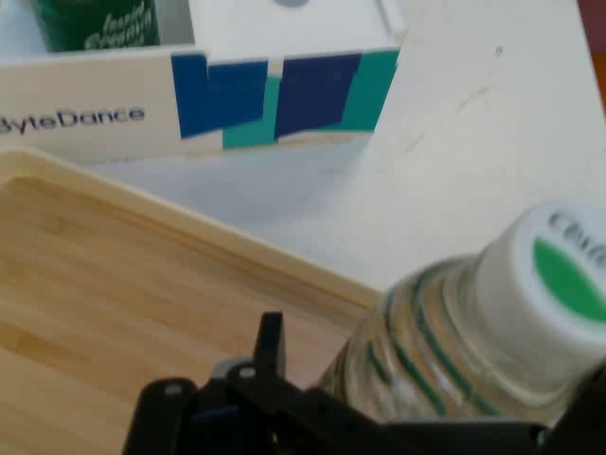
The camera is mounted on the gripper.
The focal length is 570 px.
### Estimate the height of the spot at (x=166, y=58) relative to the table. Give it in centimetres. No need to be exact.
8

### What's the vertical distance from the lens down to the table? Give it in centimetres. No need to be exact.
29

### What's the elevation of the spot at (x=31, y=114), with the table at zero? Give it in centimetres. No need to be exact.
5

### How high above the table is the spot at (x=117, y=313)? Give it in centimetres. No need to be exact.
0

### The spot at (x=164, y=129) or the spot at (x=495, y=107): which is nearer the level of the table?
spot at (x=495, y=107)

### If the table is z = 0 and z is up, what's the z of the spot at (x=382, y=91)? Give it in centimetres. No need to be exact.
4

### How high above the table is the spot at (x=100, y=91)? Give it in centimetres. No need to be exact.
6

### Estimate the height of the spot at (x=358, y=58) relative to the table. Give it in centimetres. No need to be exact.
7

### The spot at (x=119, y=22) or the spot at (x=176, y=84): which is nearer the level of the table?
spot at (x=176, y=84)

